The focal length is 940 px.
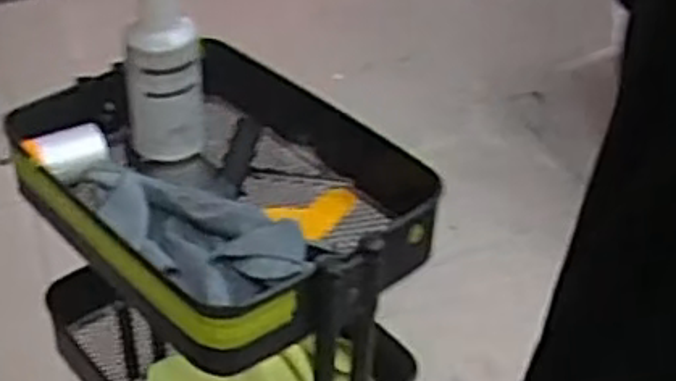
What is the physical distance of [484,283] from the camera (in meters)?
2.125

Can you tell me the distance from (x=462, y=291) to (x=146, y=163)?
44.72 inches

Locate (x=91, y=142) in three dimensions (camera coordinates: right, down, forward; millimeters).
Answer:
(-284, -56, 1066)

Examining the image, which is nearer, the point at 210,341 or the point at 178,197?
the point at 210,341

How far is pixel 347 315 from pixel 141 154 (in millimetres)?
365

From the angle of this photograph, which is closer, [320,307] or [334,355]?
[320,307]

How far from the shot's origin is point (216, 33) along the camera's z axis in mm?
2930

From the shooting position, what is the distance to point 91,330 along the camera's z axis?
4.162 ft

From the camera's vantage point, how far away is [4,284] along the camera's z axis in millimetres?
2134

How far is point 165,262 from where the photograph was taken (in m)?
0.925

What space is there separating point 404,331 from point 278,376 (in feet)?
2.900

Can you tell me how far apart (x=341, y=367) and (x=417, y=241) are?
0.310 metres

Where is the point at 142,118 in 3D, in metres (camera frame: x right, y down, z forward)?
(-0.226, -0.084, 1.083)

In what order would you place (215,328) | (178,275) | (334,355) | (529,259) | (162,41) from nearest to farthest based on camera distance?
(215,328), (178,275), (162,41), (334,355), (529,259)

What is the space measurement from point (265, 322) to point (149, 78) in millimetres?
350

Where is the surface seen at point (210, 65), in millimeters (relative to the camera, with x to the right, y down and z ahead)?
(-157, -154, 1158)

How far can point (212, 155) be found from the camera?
1.204 meters

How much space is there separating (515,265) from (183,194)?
1.288 m

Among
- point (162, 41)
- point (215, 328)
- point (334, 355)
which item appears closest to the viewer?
point (215, 328)

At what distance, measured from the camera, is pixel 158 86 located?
3.446 ft

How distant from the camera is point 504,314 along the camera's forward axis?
2.100 meters

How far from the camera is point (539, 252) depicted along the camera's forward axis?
2184 millimetres

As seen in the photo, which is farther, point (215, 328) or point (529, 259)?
point (529, 259)
